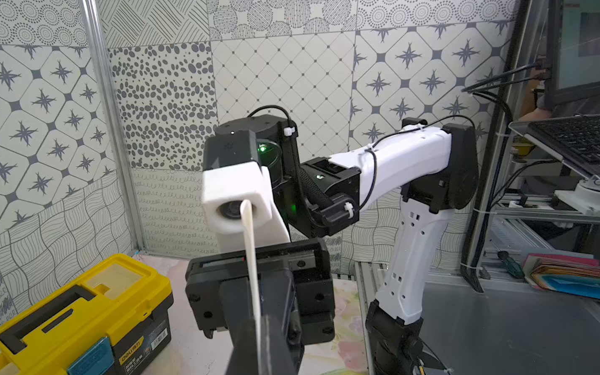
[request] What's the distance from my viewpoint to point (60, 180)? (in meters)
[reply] The camera is 0.637 m from point (60, 180).
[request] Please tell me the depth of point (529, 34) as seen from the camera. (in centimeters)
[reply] Roughly 63.5 cm.
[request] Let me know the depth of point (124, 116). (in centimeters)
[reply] Close to 79.7 cm.
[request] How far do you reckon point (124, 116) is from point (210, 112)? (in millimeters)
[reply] 292 mm or so.
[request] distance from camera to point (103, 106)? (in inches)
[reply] About 30.1 in.
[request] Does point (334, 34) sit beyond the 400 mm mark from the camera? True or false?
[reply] true
